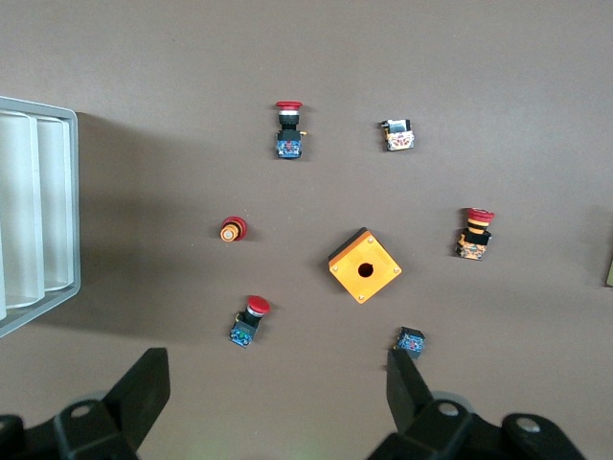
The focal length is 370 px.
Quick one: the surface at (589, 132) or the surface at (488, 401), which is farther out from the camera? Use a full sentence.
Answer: Comparing the surface at (488, 401) with the surface at (589, 132), the object at greater depth is the surface at (488, 401).
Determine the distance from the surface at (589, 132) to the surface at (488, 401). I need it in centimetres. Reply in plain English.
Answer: Straight-line distance, the surface at (589, 132) to the surface at (488, 401): 46.4 cm.
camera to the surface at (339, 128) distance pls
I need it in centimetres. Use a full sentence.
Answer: From where the picture was taken, the surface at (339, 128) is about 54.8 cm away.
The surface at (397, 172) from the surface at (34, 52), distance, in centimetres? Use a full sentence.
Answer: The direct distance between the surface at (397, 172) and the surface at (34, 52) works out to 55.7 cm.
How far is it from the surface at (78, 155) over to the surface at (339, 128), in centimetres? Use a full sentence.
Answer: The distance separating the surface at (78, 155) and the surface at (339, 128) is roughly 39.9 cm.
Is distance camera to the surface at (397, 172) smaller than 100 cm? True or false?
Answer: true
